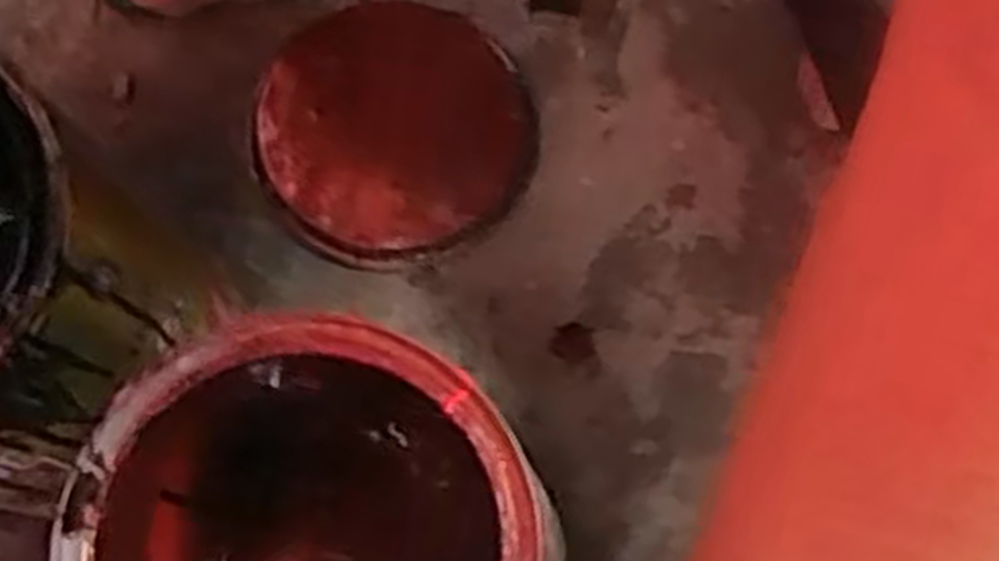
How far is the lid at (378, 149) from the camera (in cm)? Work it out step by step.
Edges: (251, 134), (539, 134)
Real size: about 15.3 cm
Apparent size = 539 - 251 = 288 px
Focal length: about 1210 px
Depth = focal length * real size / apparent size = 1210 * 15.3 / 288 = 64.3 cm
